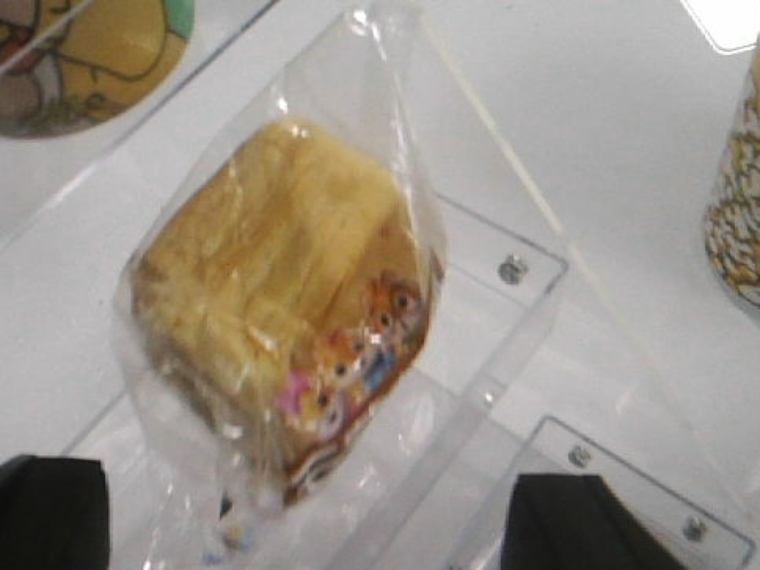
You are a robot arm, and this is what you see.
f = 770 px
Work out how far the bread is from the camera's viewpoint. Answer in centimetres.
approximately 16.5 cm

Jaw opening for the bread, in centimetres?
approximately 6.5 cm

